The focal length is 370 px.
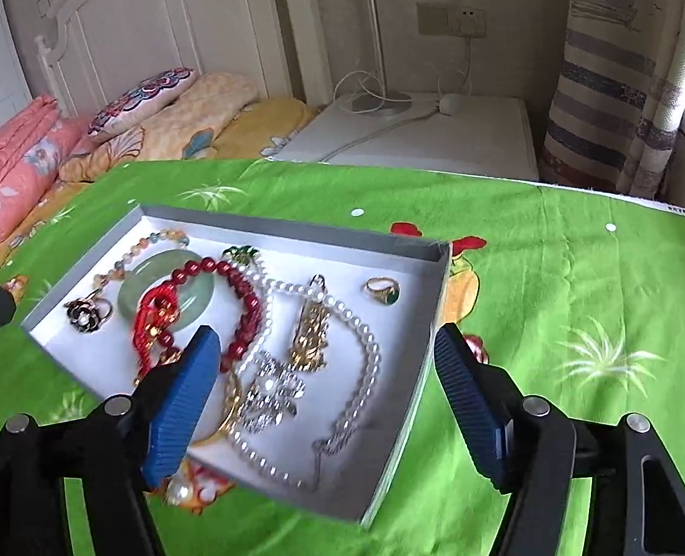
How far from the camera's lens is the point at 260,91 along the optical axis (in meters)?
1.02

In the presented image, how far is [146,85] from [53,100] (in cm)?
49.1

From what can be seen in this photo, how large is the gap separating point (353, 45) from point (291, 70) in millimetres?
205

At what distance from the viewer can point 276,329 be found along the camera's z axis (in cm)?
23.7

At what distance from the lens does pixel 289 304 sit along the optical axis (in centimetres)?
25.1

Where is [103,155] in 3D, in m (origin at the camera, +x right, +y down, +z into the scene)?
(-0.663, -0.324, 0.841)

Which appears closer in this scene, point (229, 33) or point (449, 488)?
point (449, 488)

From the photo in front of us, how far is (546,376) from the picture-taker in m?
0.18

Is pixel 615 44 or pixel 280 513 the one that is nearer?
pixel 280 513

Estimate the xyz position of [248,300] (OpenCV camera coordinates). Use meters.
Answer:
(-0.061, 0.016, 0.240)

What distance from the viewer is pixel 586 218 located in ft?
0.88

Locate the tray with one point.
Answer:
(409, 402)

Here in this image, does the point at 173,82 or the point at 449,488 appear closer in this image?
the point at 449,488

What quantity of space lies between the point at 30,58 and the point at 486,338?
2448 millimetres

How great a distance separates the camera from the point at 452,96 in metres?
0.76

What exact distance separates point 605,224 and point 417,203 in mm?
170

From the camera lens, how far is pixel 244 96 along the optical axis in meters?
0.97

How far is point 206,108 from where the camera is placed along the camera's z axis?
877mm
